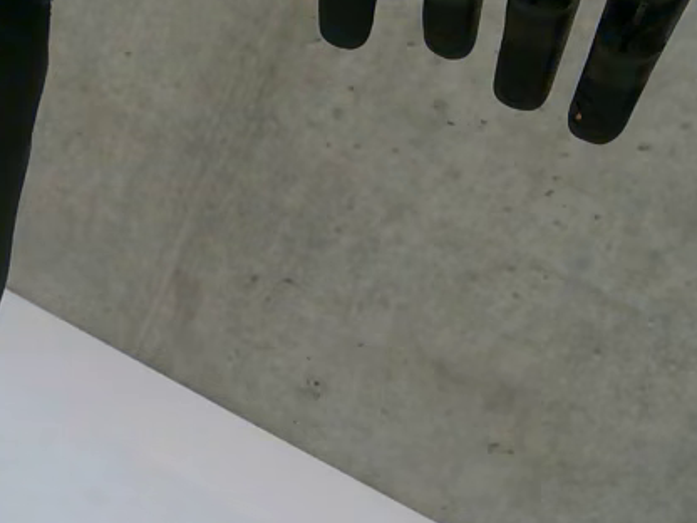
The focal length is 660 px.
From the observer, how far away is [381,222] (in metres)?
0.702

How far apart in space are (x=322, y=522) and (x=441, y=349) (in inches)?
8.50

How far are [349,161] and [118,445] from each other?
0.362 m

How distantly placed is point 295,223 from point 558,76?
30.3 centimetres

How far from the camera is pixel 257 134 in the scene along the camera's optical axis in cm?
71.6

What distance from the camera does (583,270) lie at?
671 mm

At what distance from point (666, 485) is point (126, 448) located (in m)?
0.538

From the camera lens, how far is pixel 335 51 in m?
0.692

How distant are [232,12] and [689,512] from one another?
70.5 centimetres

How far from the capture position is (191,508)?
1.774ft

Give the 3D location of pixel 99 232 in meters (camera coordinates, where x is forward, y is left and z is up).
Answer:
(0.761, 0.291, 0.034)

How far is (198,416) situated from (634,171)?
20.07 inches

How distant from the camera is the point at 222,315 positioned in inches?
29.31

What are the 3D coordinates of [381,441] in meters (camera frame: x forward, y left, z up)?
(0.726, -0.036, -0.200)

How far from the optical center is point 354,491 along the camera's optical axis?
0.701m

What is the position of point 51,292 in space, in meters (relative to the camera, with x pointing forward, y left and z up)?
(0.780, 0.359, -0.037)

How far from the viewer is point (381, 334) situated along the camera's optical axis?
714 millimetres

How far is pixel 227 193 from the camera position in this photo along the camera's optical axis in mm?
729
